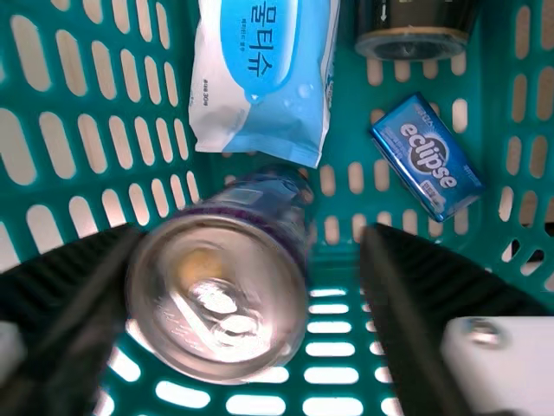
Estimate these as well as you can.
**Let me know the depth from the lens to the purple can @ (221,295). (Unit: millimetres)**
~102 millimetres

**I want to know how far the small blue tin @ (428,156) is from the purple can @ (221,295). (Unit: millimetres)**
~164 millimetres

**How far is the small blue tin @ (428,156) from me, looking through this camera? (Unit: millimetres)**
~208 millimetres

